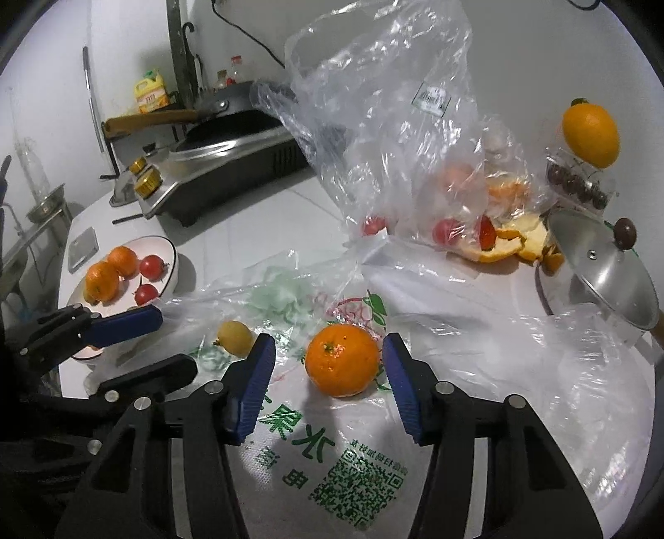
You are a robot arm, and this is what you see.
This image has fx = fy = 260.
Order the point at (330,138) and the point at (134,148) by distance to the camera: which is closest?
[1] the point at (330,138)
[2] the point at (134,148)
Answer: [1]
What's the distance from my viewpoint to the point at (401,282)?
[1] 8.5 cm
[2] 15.6 cm
[3] 4.6 cm
Answer: [2]
Measure how far the point at (436,286) and the point at (244,474) are from each other.
[1] 8.1 cm
[2] 16.8 cm
[3] 34.5 cm
[4] 4.0 cm
Answer: [2]
Could you estimate how far the point at (436,286) is from the camera?
[1] 3.4 cm
[2] 1.7 cm
[3] 7.0 cm
[4] 14.5 cm
Answer: [4]
what is distance between the point at (330,138) and the point at (401,282)
[1] 23.5 cm
[2] 51.4 cm
Answer: [1]
